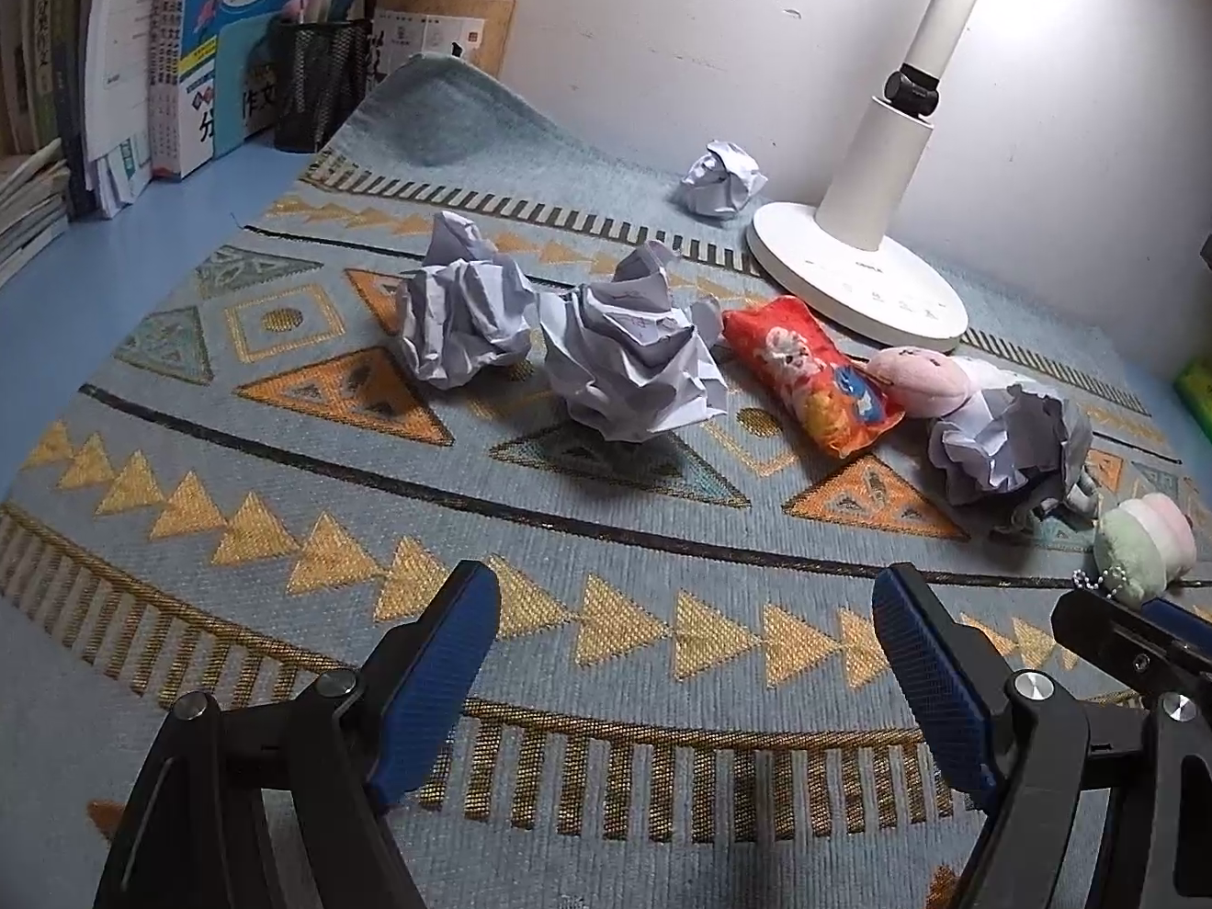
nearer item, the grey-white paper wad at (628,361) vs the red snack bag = The grey-white paper wad
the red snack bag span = 73 mm
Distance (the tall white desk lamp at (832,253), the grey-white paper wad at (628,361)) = 218 mm
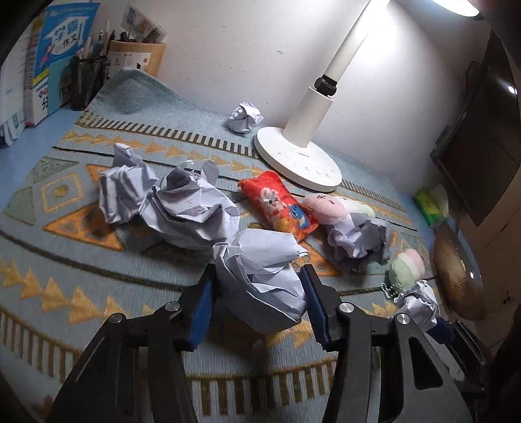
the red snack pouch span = 73 mm
